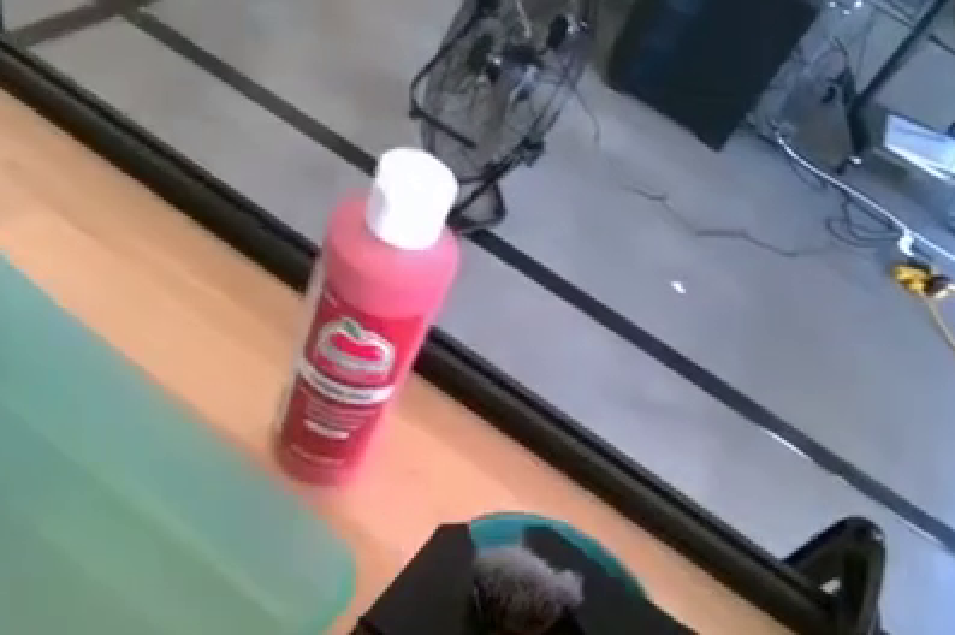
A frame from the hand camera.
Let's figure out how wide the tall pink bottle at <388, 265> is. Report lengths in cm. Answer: roughly 4.5 centimeters
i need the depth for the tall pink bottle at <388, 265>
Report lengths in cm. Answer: Around 27.0 centimeters.
